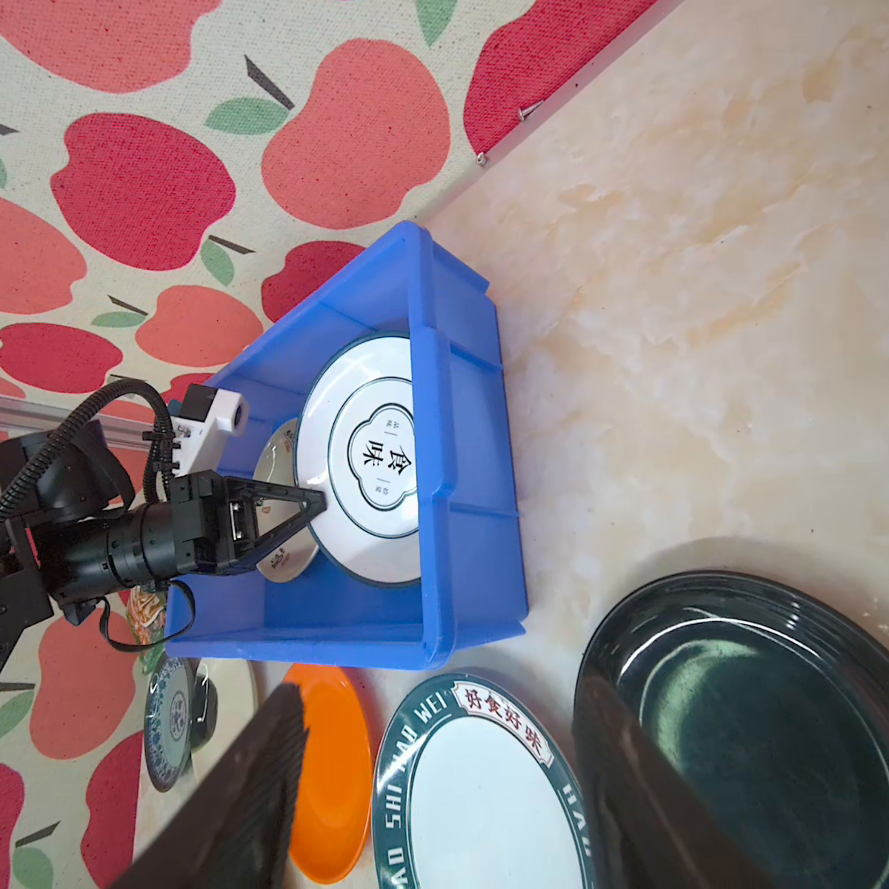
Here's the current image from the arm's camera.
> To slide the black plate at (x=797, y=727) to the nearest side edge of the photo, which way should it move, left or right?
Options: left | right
right
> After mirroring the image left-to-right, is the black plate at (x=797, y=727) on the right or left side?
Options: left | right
left
